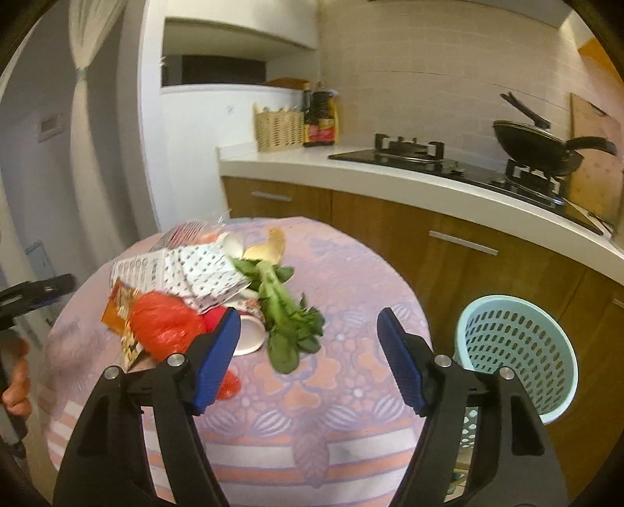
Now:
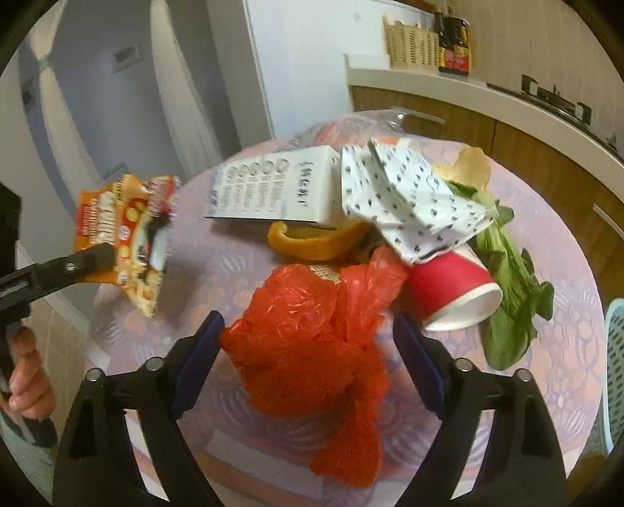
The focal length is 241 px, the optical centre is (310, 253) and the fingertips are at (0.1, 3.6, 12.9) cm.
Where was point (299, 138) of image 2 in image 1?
[163, 238]
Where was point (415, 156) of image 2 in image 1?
[212, 249]
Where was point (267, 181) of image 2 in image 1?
[137, 272]
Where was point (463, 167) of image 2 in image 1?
[272, 242]
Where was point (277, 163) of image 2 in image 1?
[143, 260]
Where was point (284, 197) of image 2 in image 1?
[145, 281]
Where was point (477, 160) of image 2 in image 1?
[278, 236]
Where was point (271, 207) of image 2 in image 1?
[140, 288]
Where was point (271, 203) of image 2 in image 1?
[140, 285]
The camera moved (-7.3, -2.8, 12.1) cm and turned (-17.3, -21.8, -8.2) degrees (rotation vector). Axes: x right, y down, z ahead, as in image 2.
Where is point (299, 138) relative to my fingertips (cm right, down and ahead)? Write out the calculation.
Match in image 1: (163, 238)
Lens distortion: too large to triangulate
Depth by eye ~ 23.2 cm
Right of the camera ~ -1.1 cm
Down from the camera ~ -12.1 cm
Offset = (right, down, depth) - fingertips = (-1.1, -12.1, 23.2) - (0.1, 3.6, 12.9) = (-1.2, -15.7, 10.3) cm
Would the fingertips close on that exact spot? no
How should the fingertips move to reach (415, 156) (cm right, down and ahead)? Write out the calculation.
Match in image 1: (212, 249)
Lens distortion: too large to triangulate
Depth by eye ~ 14.2 cm
Right of the camera ~ 7.1 cm
Down from the camera ~ -6.5 cm
Offset = (right, down, depth) - fingertips = (7.1, -6.5, 14.2) - (0.1, 3.6, 12.9) = (7.0, -10.1, 1.3) cm
Would the fingertips close on that exact spot? no
